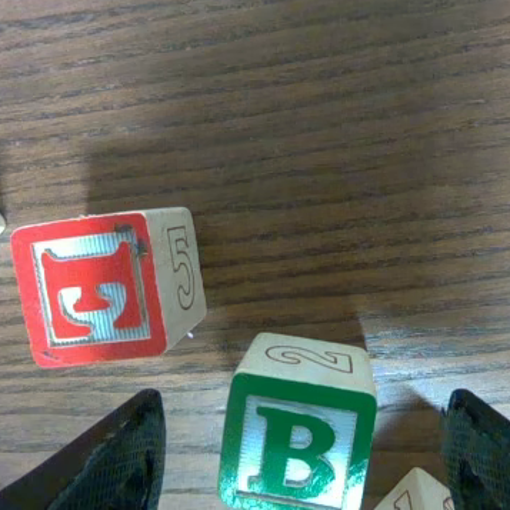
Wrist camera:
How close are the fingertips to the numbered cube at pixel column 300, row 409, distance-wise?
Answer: 0.4 centimetres
